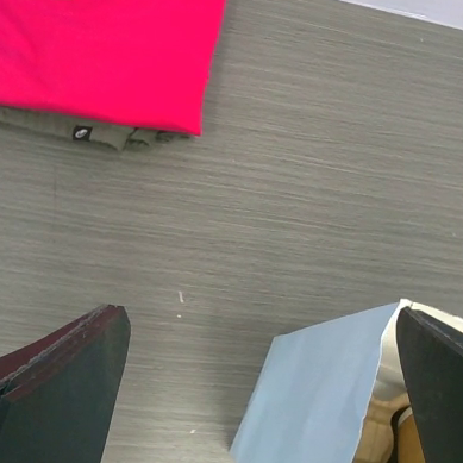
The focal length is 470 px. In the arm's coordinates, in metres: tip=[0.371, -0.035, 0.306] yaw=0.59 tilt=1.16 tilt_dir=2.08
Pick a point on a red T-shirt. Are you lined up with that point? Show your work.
Red T-shirt: at (119, 52)
Going straight down, the gripper lands at: (207, 365)
Offset right in the image ≈ -0.092 m
Offset up in the image ≈ 0.267 m
Image right, in the arm's axes = (cos(yaw), sin(yaw)) = (cos(0.59), sin(0.59)) = (0.831, 0.556)
Image up, in the arm's axes = (-sin(yaw), cos(yaw)) = (-0.556, 0.831)
Move = offset right · image right + offset up · image up = -0.092 · (0.831, 0.556) + 0.267 · (-0.556, 0.831) = (-0.225, 0.171) m
Target = tip + move = (0.371, -0.035) + (-0.225, 0.171) = (0.146, 0.136) m
Distance to move = √((-0.225)² + 0.171²) = 0.283 m
Lined up (within 0.02 m)? 0.283 ≥ 0.02, so no
